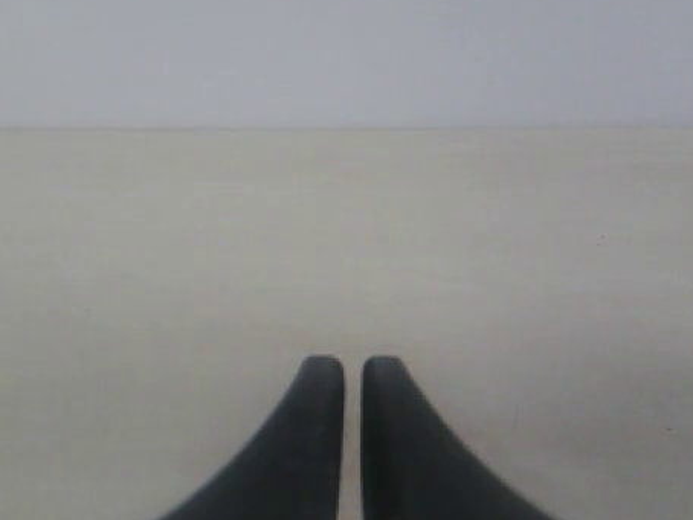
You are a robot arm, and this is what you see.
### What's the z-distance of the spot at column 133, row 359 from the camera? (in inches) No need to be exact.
about 17 in

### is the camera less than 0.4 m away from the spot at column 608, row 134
no

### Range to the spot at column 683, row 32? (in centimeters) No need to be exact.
about 61 cm

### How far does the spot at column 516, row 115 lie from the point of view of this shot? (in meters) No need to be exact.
about 0.66 m

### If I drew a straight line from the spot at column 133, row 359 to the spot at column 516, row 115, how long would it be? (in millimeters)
about 404 mm

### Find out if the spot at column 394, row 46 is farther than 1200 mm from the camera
no

